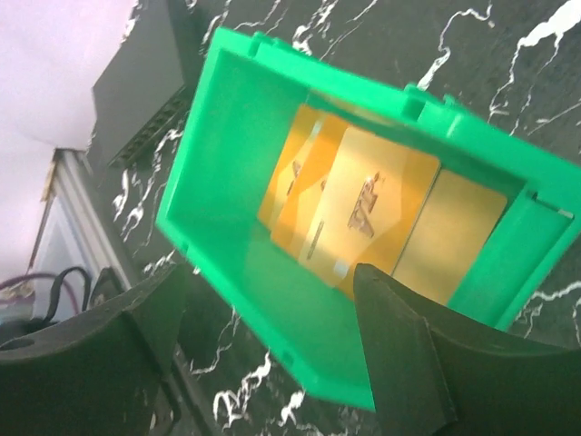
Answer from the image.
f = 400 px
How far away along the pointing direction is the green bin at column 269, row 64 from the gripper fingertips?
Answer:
Approx. 3.4 inches.
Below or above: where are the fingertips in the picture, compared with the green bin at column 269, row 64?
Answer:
Below.
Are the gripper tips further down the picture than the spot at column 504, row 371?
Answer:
No.
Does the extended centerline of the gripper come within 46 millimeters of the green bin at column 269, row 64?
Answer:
Yes.
